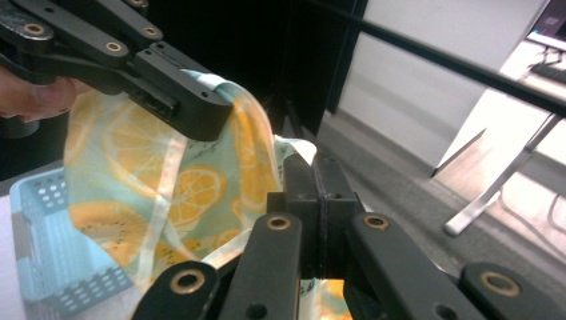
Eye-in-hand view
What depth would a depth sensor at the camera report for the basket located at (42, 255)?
It's about 0.39 m away.

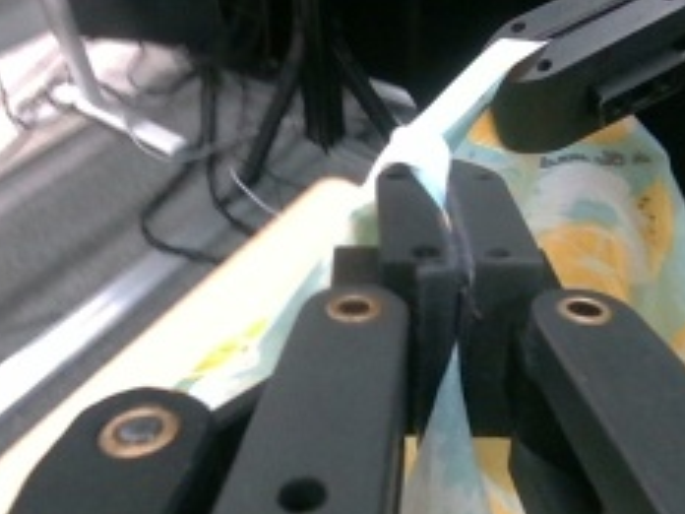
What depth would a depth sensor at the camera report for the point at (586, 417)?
It's about 0.06 m away.

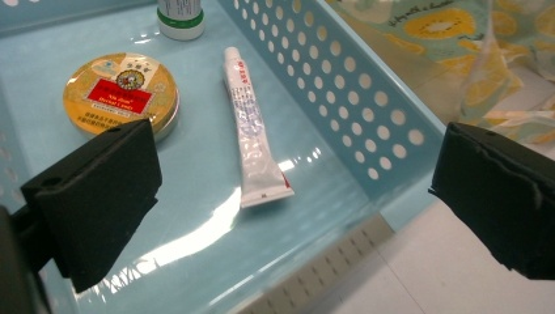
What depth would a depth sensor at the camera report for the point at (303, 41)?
It's about 0.20 m away.

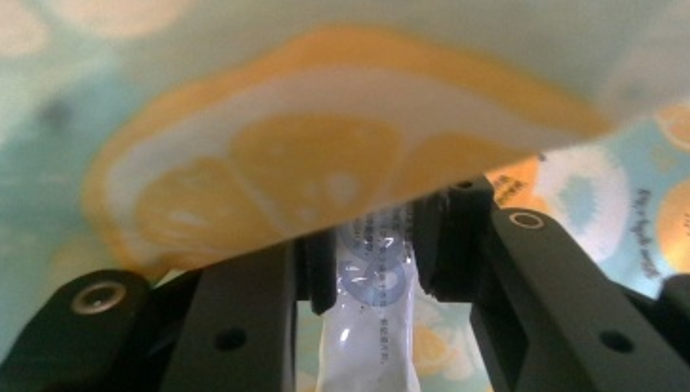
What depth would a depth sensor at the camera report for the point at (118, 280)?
It's about 0.06 m away.

